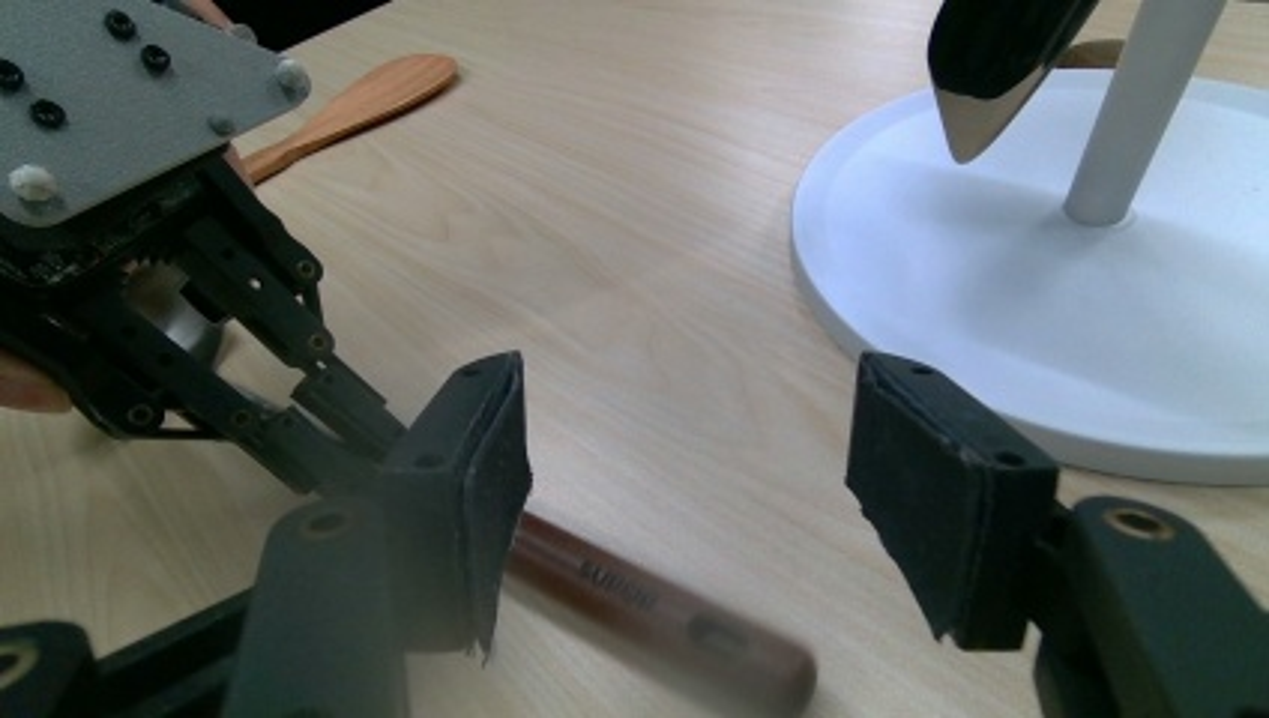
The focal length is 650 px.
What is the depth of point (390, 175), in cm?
35.5
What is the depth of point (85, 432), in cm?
25.5
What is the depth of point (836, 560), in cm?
16.9
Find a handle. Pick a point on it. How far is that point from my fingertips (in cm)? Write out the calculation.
Where the fingertips would meet: pixel (684, 408), depth ≈ 11.2 cm
Handle: pixel (659, 614), depth ≈ 16.2 cm
Forward = object depth - fingertip depth = 16.2 - 11.2 = 5.0 cm
Right of the fingertips ≈ -0.2 cm
Down from the fingertips ≈ 5.6 cm
Distance = sqrt(forward^2 + right^2 + down^2) = sqrt(5.0^2 + (-0.2)^2 + 5.6^2) = 7.5 cm
